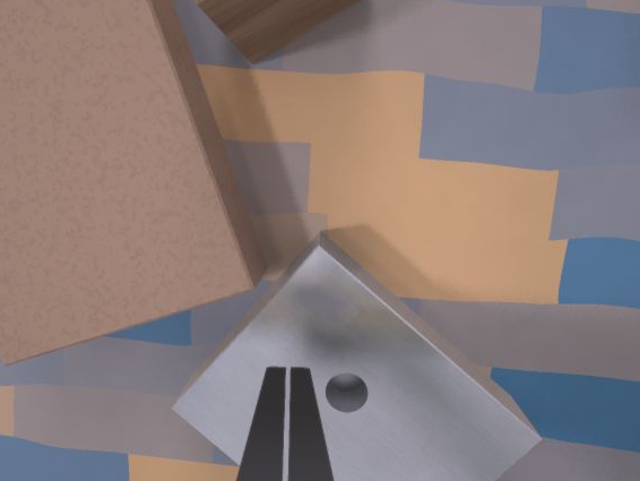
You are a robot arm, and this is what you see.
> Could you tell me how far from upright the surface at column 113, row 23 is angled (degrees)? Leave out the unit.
90
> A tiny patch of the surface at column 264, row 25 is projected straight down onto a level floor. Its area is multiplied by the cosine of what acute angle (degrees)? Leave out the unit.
90
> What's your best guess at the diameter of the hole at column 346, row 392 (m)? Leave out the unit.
0.012
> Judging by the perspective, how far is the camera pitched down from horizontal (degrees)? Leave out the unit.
78
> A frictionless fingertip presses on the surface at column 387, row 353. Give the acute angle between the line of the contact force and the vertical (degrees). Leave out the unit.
0
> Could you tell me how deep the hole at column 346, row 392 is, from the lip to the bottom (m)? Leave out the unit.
0.011
